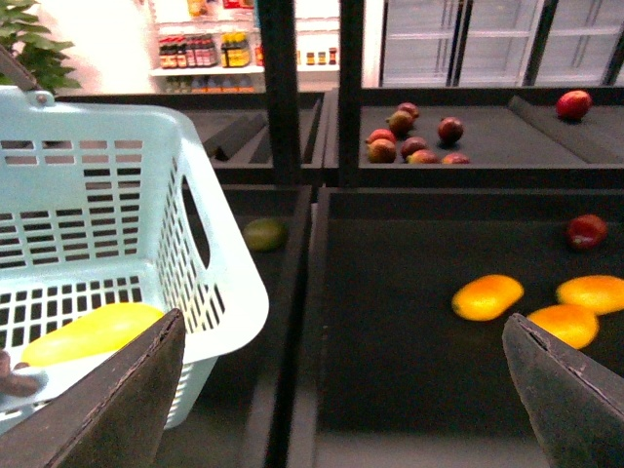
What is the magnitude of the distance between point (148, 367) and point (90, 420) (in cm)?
1.6

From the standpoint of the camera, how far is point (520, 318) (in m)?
0.094

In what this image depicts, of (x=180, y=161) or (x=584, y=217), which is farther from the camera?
(x=584, y=217)

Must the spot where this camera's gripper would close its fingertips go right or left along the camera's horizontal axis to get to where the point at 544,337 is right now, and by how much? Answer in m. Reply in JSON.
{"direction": "right", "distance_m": 0.044}

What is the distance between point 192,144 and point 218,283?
0.475 feet

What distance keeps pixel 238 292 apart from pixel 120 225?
26.0cm

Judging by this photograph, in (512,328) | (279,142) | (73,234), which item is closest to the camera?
(512,328)

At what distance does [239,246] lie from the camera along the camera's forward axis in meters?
0.280

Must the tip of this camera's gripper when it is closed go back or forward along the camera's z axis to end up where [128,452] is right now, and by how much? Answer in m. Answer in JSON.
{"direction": "back", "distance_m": 0.026}

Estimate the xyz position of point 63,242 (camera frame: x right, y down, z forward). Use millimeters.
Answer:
(-272, 4, 422)

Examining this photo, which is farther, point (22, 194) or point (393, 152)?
point (393, 152)

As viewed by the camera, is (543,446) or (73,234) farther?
(73,234)

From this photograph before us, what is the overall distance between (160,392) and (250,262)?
0.184m

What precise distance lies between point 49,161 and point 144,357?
391 millimetres

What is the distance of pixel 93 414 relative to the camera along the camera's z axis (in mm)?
65

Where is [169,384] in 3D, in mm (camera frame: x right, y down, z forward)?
(-33, 34, 89)

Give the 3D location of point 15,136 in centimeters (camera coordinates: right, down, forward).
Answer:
(-26.6, -9.2, 34.5)

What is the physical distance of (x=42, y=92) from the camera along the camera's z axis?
34.0 centimetres

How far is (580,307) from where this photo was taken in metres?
0.574

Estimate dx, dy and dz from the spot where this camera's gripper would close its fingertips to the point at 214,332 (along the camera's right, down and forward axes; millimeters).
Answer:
(-64, 32, 122)

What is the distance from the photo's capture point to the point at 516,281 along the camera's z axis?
0.701 m

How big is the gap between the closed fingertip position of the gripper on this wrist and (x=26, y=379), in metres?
0.156

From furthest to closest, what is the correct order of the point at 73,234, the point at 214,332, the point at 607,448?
the point at 73,234
the point at 214,332
the point at 607,448

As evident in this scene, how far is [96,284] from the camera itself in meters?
0.445

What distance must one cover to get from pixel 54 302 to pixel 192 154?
0.238 meters

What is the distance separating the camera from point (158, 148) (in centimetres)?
39.9

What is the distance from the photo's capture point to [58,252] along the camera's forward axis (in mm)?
428
